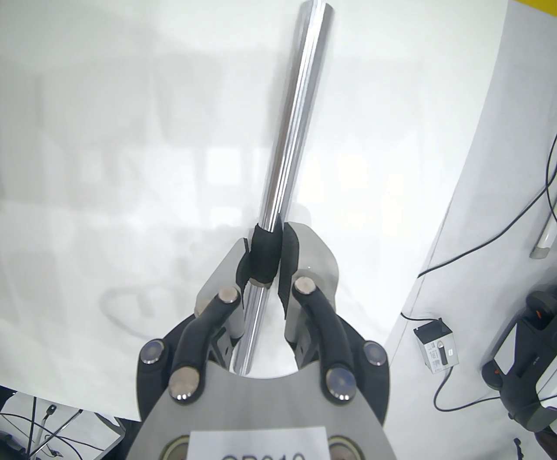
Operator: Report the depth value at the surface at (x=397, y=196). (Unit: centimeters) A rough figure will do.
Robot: 14
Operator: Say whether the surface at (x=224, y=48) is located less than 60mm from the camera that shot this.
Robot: No
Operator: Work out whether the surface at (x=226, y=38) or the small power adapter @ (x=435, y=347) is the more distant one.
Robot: small power adapter @ (x=435, y=347)
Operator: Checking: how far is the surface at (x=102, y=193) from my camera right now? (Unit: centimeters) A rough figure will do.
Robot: 14
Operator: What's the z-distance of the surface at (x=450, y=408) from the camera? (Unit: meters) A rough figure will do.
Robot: 1.02
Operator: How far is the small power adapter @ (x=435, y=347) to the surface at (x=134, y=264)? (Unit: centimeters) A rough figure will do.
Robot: 115
